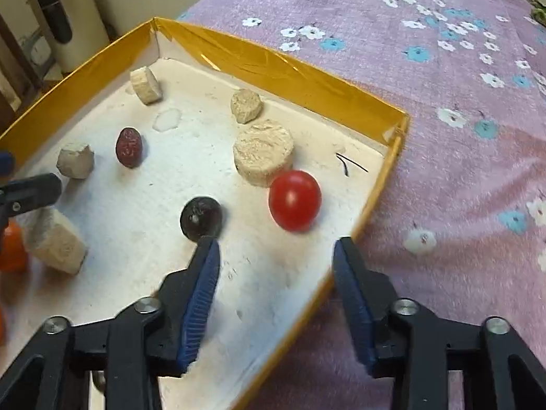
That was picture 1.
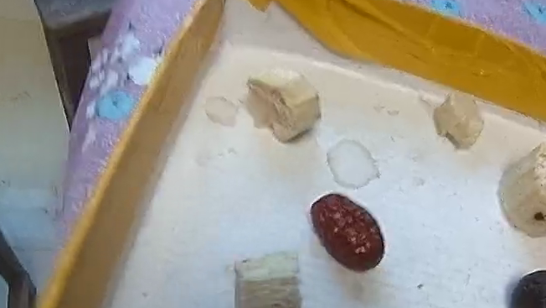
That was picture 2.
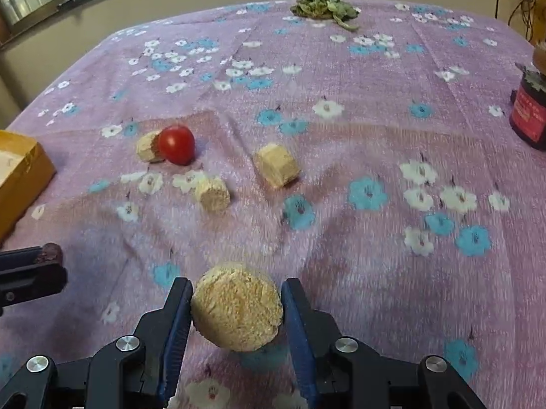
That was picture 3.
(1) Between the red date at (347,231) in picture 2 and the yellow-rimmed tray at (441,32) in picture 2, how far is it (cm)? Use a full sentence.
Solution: The real-world distance between the yellow-rimmed tray at (441,32) in picture 2 and the red date at (347,231) in picture 2 is approximately 10.9cm.
